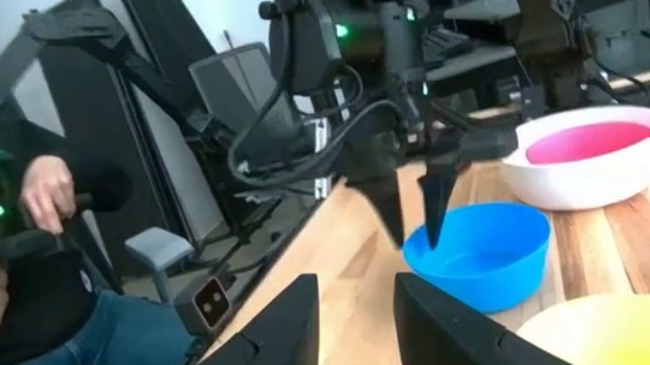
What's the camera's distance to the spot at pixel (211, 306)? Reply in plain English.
That's 18.2 inches.

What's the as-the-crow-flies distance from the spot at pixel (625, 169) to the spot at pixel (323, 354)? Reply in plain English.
I get 12.6 inches.

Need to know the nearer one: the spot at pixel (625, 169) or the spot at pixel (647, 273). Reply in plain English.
The nearer one is the spot at pixel (647, 273).

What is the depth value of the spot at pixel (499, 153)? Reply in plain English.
About 13.7 inches from the camera.

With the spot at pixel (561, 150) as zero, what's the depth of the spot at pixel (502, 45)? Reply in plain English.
Close to 27.7 inches.

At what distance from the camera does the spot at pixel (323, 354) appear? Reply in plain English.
The spot at pixel (323, 354) sits about 14.3 inches away.

